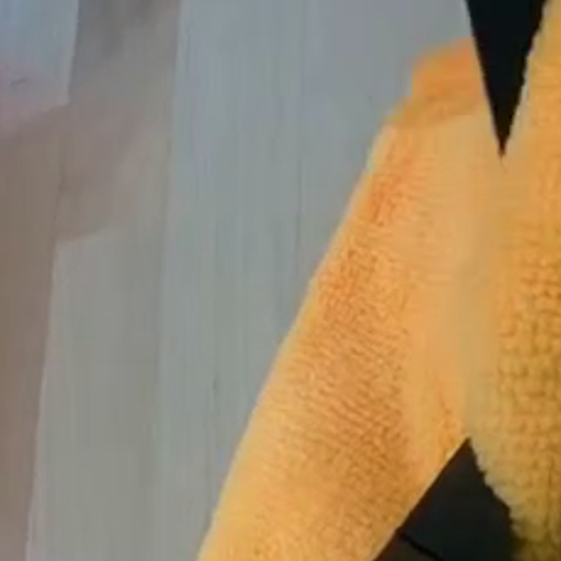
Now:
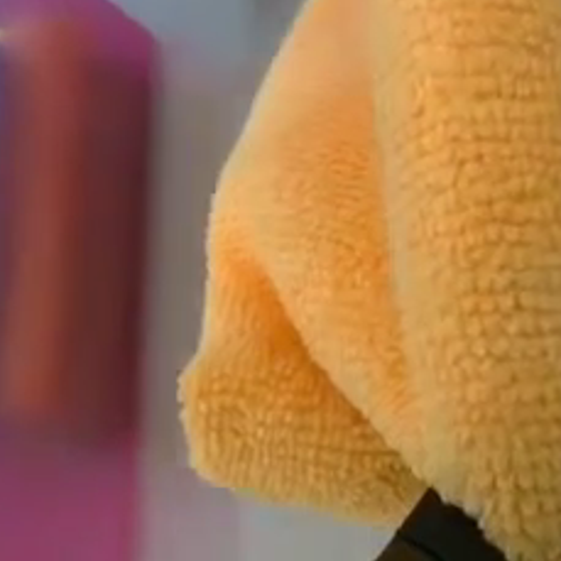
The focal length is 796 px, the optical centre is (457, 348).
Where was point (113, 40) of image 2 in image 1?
out of view
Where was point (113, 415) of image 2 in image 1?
out of view
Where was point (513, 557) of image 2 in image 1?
on the gripper
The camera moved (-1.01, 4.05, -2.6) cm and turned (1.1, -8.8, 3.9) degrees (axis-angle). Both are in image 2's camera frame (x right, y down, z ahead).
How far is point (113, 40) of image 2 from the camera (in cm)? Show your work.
Match in image 1: out of view, so can't triangulate
Depth ≈ 31.8 cm
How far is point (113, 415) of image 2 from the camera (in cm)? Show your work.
Match in image 1: out of view, so can't triangulate
Depth ≈ 28.4 cm
